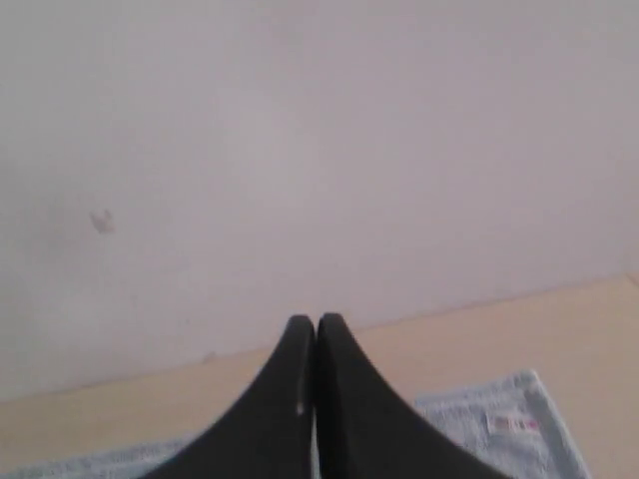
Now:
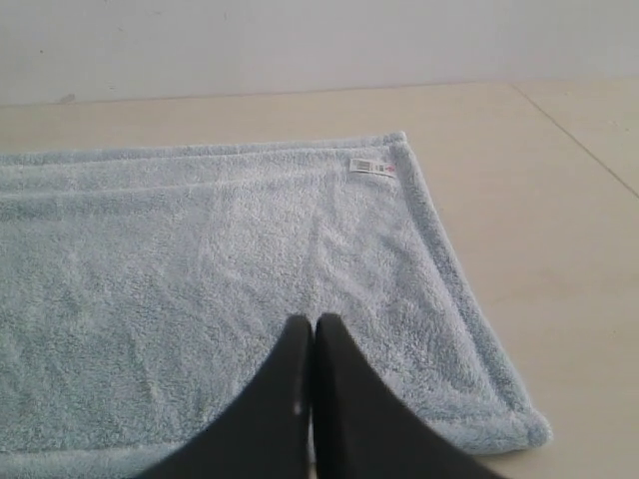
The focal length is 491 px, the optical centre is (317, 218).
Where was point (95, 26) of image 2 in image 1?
[233, 300]
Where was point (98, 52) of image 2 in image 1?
[236, 319]
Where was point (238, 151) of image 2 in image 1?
hidden
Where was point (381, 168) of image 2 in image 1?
[522, 423]
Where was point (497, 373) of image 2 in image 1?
out of view
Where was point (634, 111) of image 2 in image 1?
out of view
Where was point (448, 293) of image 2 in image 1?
out of view
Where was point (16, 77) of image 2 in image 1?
[169, 348]
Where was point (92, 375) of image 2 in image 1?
out of view
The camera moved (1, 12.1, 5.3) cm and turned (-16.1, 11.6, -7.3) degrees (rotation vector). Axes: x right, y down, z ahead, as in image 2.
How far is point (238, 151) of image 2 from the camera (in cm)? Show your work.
Match in image 1: hidden, so can't triangulate
Estimated depth: about 52.0 cm
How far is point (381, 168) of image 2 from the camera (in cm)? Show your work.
Match in image 1: (522, 423)
Lens distortion: small
Without the rotation = (522, 423) rotated by (16.1, -11.6, 7.3) degrees = (387, 283)
Shift in y = 283 - 168 = 115 px
Pixels from centre = 283 - 218 = 65 px
Depth = (focal length * move down - pixels from centre * move ahead) / shift = (491 * 12.1 - 65 * 5.3) / 115 = (5941.1 - 344.5) / 115 = 5596.6 / 115 = 48.7 cm
